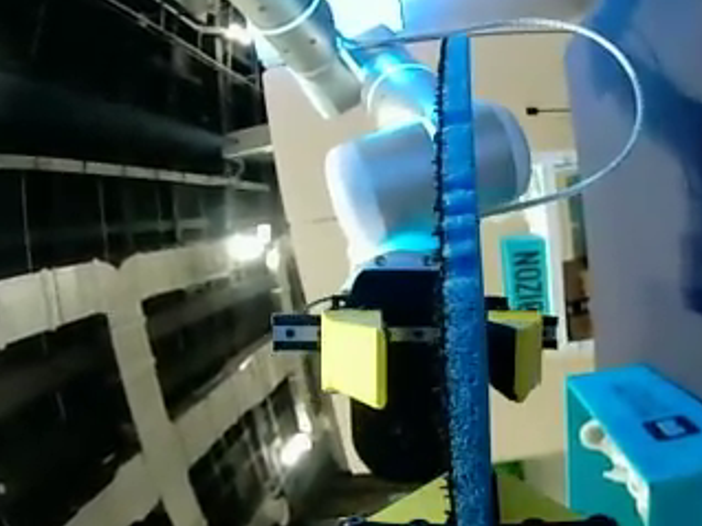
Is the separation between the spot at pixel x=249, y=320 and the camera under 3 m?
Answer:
no
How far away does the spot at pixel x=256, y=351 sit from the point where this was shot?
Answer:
7.21 m
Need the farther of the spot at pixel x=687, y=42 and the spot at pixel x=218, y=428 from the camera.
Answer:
the spot at pixel x=218, y=428
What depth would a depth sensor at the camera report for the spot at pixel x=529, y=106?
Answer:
1.95 m
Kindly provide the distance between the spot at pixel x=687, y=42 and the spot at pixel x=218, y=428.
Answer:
6.66 m
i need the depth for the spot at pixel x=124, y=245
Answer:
5.20 m
